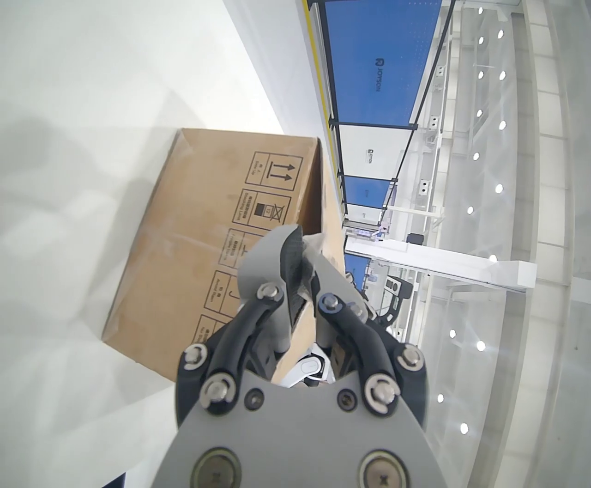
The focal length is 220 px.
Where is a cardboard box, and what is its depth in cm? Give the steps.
Position in the image: (224, 188)
Edges: (171, 379), (267, 134)
Size in the image = √((267 - 171)² + (379 - 134)²) = 263 px
Physical size ≈ 22.8 cm
Depth = focal length · physical size / size in the image = 220 · 22.8 / 263 = 19.1 cm
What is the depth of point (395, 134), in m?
2.866
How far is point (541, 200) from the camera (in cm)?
400.6
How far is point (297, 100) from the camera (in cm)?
189.8
